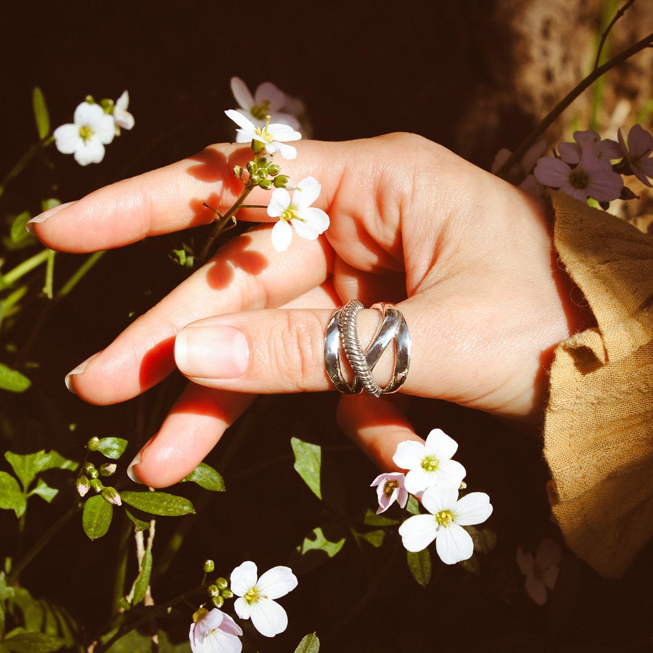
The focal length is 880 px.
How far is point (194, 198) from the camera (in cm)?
25.0
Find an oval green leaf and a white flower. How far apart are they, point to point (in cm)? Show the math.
Oval green leaf: pixel (158, 503), depth: about 21.4 cm
White flower: pixel (446, 523), depth: about 21.4 cm
Gap in the image plane: about 7.0 cm
Depth gap = 21.4 - 21.4 = 0.0 cm
Straight-line distance = sqrt(gap in the image plane^2 + depth gap^2) = sqrt(7.0^2 + 0.0^2) = 7.0 cm
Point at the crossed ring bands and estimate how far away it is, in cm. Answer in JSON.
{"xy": [373, 352], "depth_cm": 21.1}
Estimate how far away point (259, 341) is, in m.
0.216
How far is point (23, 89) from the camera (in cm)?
30.3
